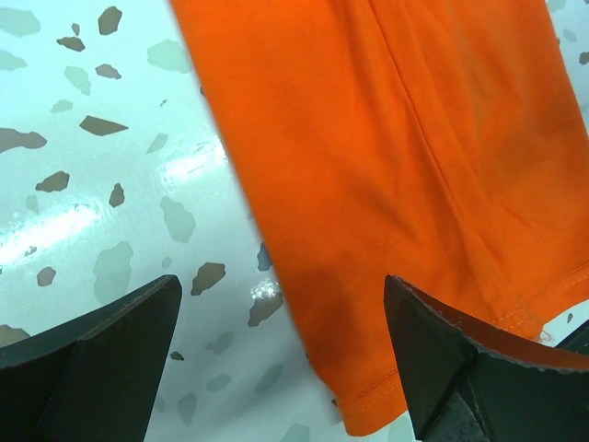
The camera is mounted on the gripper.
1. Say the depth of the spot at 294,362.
17.5 centimeters
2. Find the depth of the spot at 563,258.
21.6 centimeters
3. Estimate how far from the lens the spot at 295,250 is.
17.4 centimeters
